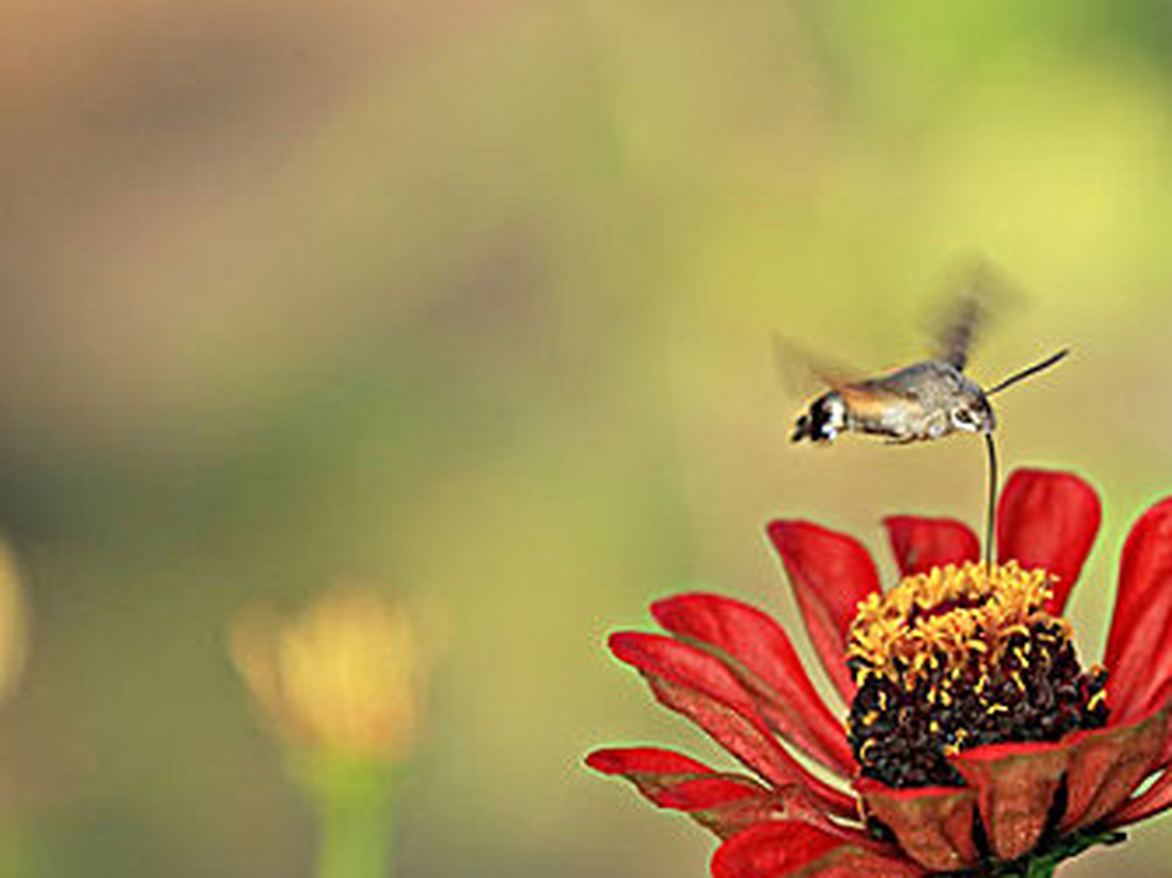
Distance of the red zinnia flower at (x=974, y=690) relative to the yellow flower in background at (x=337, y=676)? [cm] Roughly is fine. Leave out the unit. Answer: 27
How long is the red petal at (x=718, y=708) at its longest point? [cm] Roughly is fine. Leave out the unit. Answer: 4
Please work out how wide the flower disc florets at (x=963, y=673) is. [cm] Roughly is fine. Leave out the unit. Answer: 3
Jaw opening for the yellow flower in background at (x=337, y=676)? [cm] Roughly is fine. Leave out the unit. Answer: 4
